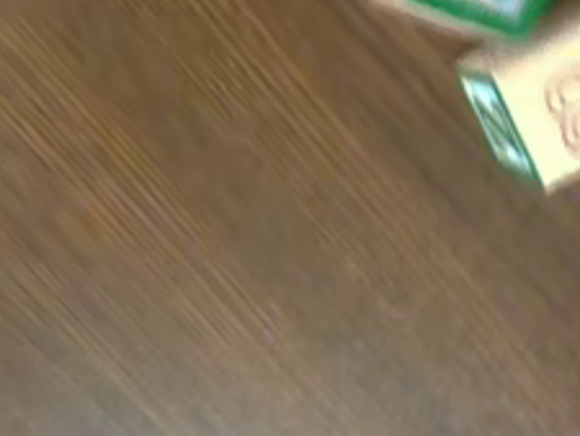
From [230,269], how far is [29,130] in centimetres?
6.7

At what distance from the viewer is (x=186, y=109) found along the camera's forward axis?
0.22m

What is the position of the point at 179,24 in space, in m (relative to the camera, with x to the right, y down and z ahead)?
(-0.029, -0.049, 0.219)

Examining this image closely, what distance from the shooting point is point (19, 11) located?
21.3cm

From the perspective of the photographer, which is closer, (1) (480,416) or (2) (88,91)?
(2) (88,91)

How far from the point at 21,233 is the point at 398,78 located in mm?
107

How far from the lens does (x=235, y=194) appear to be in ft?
0.76

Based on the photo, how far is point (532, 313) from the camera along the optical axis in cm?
25.0

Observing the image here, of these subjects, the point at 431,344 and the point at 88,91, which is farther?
the point at 431,344

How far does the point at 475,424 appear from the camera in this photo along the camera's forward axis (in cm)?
25.7

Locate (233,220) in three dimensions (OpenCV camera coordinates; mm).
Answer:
(-16, 1, 233)

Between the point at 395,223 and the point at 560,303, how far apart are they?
5.1cm

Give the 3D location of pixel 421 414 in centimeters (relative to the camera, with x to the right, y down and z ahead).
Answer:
(3.7, 5.7, 25.4)

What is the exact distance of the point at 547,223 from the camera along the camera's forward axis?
24.4 centimetres

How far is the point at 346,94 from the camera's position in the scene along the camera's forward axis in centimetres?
22.9

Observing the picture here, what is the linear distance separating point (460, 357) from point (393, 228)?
43 mm

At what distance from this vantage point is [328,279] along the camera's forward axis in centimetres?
24.1

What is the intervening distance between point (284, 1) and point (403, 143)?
1.88 inches

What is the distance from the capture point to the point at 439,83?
0.23 metres

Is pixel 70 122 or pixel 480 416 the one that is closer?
pixel 70 122

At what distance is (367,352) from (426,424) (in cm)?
2.9
